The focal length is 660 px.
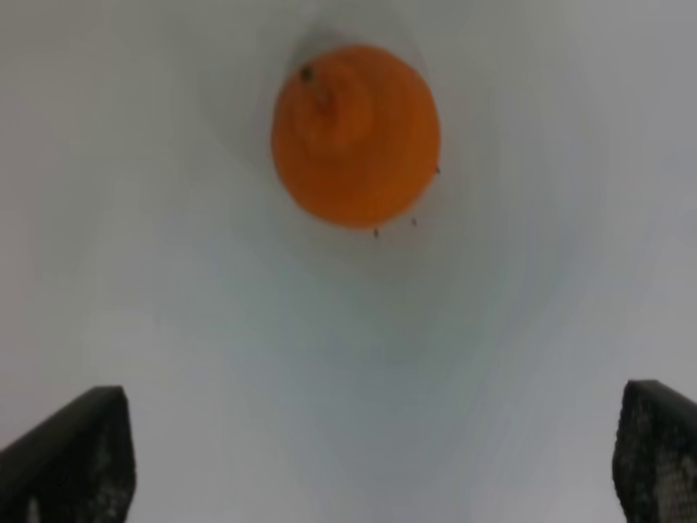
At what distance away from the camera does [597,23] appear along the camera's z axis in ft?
1.162

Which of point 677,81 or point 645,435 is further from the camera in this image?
point 677,81

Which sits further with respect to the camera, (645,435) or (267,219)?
(267,219)

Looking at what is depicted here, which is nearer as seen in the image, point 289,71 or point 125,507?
point 125,507

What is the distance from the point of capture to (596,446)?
1.056ft

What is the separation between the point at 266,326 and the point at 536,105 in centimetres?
18.1

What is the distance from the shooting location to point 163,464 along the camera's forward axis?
0.333 metres

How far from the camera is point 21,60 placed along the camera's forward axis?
1.204 ft

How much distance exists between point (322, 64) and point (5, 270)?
0.202 metres

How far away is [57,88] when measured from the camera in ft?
1.192

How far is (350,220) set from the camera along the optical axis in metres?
0.304

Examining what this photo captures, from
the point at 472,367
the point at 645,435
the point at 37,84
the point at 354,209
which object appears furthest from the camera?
the point at 37,84

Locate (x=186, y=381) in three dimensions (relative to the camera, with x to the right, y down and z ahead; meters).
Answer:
(-0.083, 0.061, 0.338)

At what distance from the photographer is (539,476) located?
1.055 ft

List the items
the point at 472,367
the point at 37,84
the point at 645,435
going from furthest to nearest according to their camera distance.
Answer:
the point at 37,84
the point at 472,367
the point at 645,435

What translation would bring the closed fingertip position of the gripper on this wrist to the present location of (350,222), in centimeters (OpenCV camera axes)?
(-0.3, -4.8, 18.5)

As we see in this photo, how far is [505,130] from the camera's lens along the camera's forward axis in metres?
0.347

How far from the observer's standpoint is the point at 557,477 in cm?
32.1

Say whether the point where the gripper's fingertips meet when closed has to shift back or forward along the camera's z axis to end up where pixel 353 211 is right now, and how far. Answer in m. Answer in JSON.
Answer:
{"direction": "forward", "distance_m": 0.176}

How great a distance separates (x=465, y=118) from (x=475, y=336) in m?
0.114

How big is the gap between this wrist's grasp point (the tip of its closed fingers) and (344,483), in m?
0.221

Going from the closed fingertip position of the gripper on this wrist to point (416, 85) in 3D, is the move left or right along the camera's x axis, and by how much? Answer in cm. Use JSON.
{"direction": "right", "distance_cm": 2.7}

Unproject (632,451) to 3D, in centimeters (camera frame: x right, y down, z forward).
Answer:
(4.8, 3.2, 11.4)

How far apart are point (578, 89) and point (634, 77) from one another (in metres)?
0.029

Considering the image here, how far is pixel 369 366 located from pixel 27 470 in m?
0.252

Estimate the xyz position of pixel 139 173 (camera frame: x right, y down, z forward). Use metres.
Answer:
(-0.112, -0.047, 0.354)

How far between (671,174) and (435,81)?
0.129 metres
